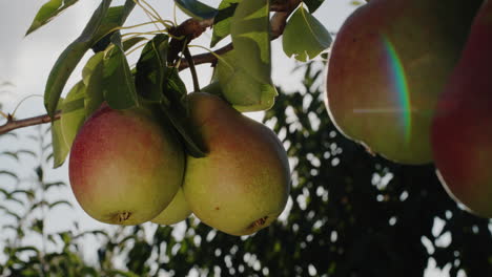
(1) Length of the cluster of pear at column 175, row 178 (longest side), in inches?
Solution: 5.1 in
(2) Length of the pear stem at column 191, row 68 (longest side), in inches?
Solution: 1.2 in
(3) Figure out whether the sunlit leaf at column 305, row 36 or the cluster of pear at column 175, row 178 is nearer the camera.
Solution: the cluster of pear
(4) will need to grip the sunlit leaf at column 305, row 36, how wide is it
Answer in inches.
Solution: 1.3 in
(5) How broad is the ripe pear at column 234, row 169, in inches?
Solution: 2.5 in
(6) If you stretched a string from the ripe pear at column 234, row 169 straight to the dark green leaf at column 180, row 112, how long would it be, in inches?
Solution: 2.2 in
